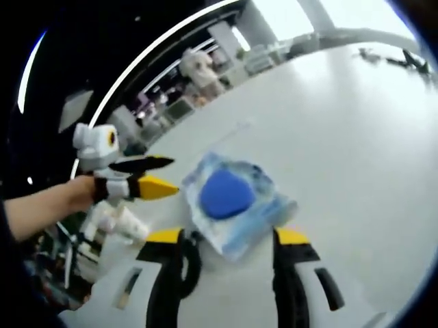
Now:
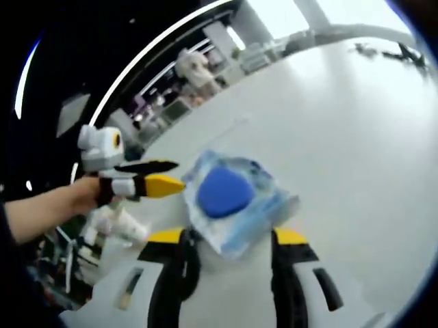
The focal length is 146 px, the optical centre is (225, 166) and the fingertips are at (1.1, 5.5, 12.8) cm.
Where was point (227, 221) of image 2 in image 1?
[228, 223]
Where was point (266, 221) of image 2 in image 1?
[266, 224]
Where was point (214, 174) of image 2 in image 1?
[216, 177]
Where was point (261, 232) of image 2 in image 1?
[261, 234]
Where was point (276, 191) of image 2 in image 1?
[276, 196]
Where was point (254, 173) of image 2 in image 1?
[255, 177]
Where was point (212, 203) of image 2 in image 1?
[214, 205]
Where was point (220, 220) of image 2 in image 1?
[221, 221]
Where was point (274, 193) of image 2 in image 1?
[274, 198]
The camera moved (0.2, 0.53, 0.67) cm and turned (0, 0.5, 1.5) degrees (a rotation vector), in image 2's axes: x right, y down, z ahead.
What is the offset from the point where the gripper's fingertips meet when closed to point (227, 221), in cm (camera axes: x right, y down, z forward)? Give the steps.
Match in image 1: (228, 223)
Lens distortion: small
Corrected for the turn = (228, 223) rotated by (0, -0.5, -1.5) degrees = (228, 223)
Shift in y = 223 - 221 = 2 px, too small to triangulate
Estimated depth: about 17.5 cm
Right of the camera: about 0.2 cm
Down from the camera: about 6.9 cm
From the fingertips = (right, down, depth) - fingertips = (0.2, 6.9, 17.5) - (1.1, 5.5, 12.8) = (-0.9, 1.4, 4.7) cm
Between the fingers? no
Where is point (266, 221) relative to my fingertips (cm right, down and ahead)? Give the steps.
Match in image 1: (266, 224)
Lens distortion: small
Corrected for the turn = (266, 224) rotated by (0, -0.5, -1.5) degrees = (266, 223)
Shift in y = 223 - 221 = 2 px, too small to triangulate
Estimated depth: about 13.8 cm
Right of the camera: about 4.2 cm
Down from the camera: about 5.6 cm
From the fingertips = (right, down, depth) - fingertips = (4.2, 5.6, 13.8) - (1.1, 5.5, 12.8) = (3.1, 0.1, 1.0) cm
Between the fingers? maybe
